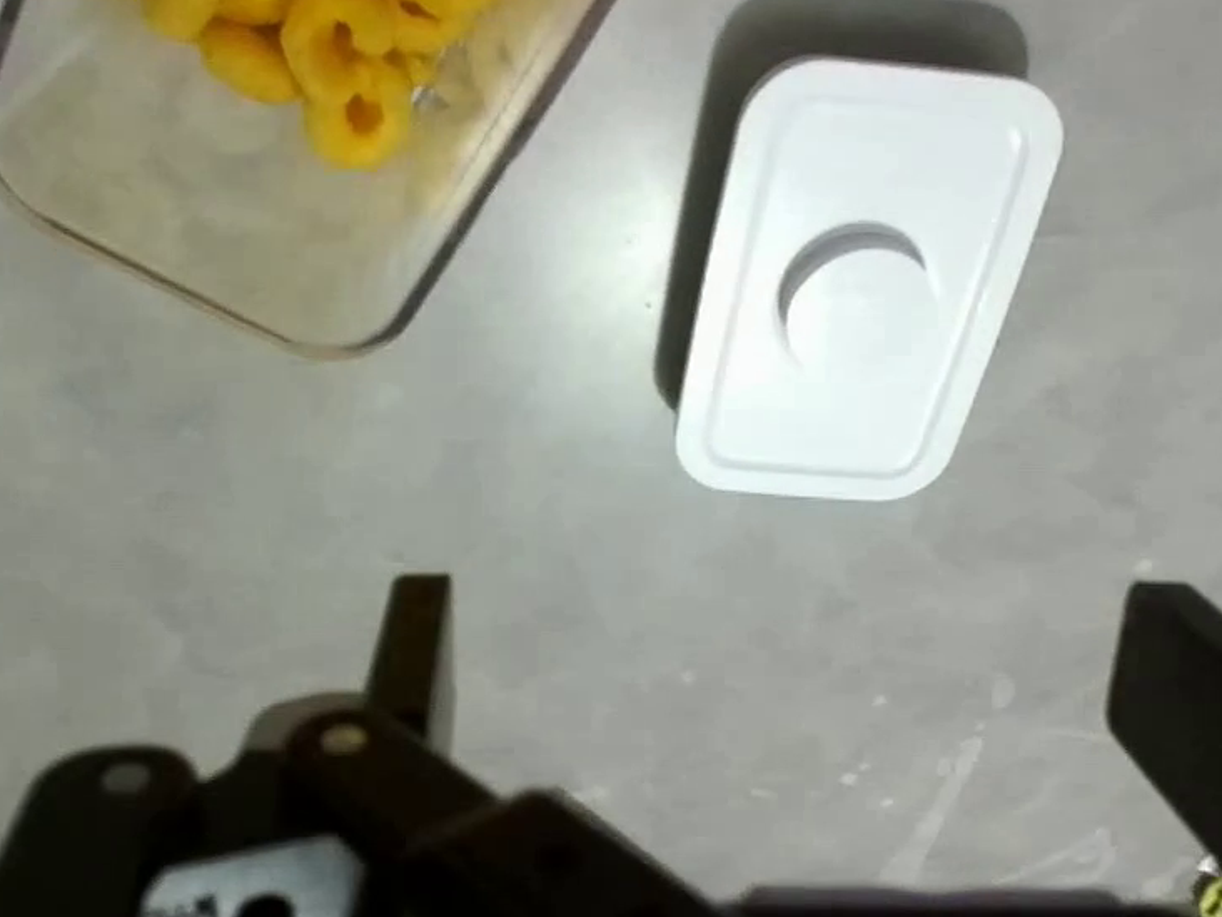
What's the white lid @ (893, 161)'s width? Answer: My estimate is 106 mm.
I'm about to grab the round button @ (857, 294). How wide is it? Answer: Roughly 50 mm.
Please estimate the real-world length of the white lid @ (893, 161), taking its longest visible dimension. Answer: Probably 162 mm.
